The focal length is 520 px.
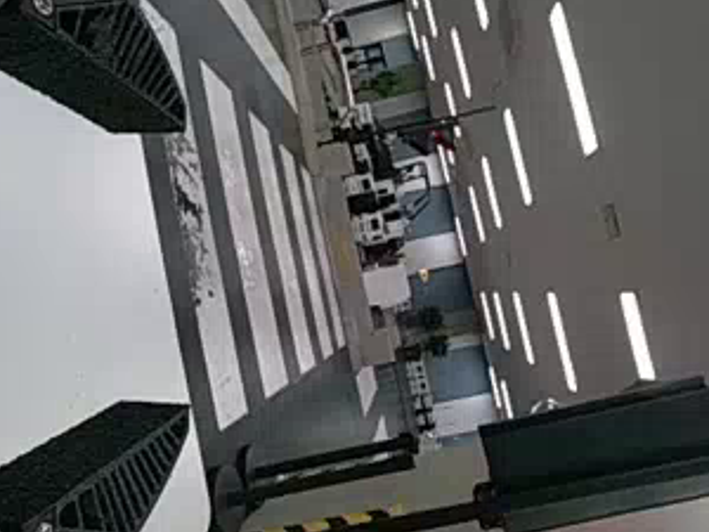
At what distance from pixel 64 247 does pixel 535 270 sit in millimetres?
7075

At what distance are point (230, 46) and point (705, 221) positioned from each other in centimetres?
361.4

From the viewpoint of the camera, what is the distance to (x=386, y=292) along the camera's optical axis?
914.7 centimetres

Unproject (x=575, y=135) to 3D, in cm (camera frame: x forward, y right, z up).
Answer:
(444.0, 195.4, 115.1)

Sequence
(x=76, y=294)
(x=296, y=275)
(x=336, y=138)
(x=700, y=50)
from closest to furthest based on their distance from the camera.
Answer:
1. (x=76, y=294)
2. (x=700, y=50)
3. (x=296, y=275)
4. (x=336, y=138)

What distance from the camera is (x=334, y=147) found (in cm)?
694.3

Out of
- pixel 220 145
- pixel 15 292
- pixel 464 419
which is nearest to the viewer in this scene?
pixel 15 292

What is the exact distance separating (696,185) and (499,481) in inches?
87.38

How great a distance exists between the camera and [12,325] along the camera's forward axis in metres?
0.432

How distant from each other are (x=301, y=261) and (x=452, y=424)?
37.803 ft

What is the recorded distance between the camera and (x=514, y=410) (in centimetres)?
1139.7

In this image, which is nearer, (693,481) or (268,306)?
(693,481)

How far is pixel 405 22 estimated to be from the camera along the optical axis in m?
13.946

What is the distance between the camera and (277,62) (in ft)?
20.197

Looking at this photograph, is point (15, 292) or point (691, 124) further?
point (691, 124)

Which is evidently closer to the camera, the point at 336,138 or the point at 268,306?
the point at 268,306

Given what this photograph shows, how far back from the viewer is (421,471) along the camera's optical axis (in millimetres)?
2719

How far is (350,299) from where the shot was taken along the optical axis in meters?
7.223

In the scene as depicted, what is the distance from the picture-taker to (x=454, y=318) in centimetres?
1471.3

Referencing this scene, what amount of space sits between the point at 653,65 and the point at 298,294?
318.7cm

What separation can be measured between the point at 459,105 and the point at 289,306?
730.4 cm

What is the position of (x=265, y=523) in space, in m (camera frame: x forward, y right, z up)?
(2.458, -0.420, -1.229)

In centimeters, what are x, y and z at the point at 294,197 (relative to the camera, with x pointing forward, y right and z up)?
(532.5, -61.5, 70.7)
